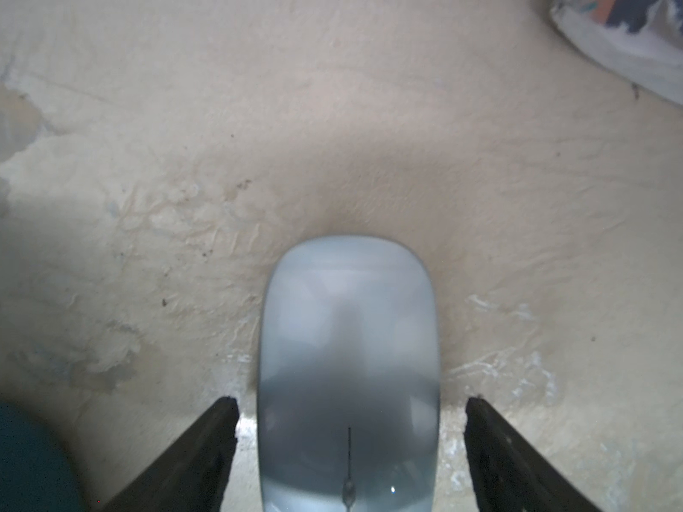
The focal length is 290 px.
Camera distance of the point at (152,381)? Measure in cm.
11.0
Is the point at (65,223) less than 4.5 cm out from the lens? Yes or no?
No.
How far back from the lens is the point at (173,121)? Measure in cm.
10.1
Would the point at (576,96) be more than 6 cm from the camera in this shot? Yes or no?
Yes.
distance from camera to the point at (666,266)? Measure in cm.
10.6
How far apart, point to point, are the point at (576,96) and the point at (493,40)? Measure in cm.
3.6
